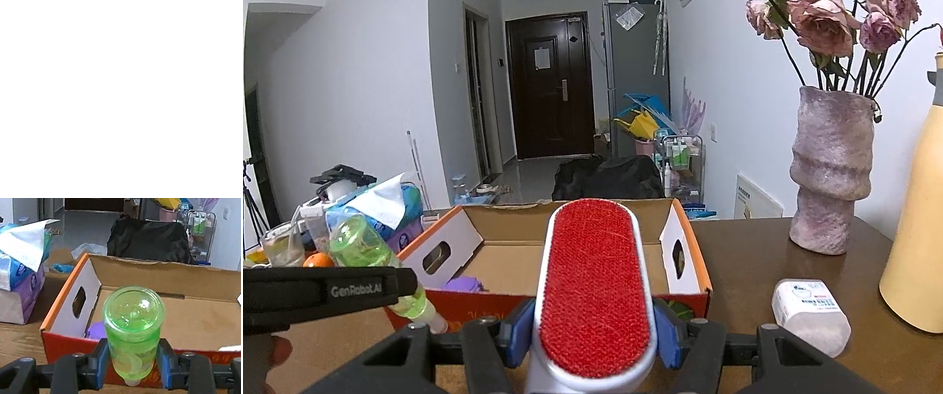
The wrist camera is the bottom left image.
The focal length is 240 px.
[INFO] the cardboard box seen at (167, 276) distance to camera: 42.9 cm
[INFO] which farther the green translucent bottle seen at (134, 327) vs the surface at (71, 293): the surface at (71, 293)
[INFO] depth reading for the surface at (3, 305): 32.5 cm
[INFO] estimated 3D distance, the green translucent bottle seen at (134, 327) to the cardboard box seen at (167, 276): 32.8 cm
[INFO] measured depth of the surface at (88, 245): 229.3 cm
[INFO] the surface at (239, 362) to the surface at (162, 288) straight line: 35.2 cm
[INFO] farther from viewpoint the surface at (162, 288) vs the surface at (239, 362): the surface at (162, 288)
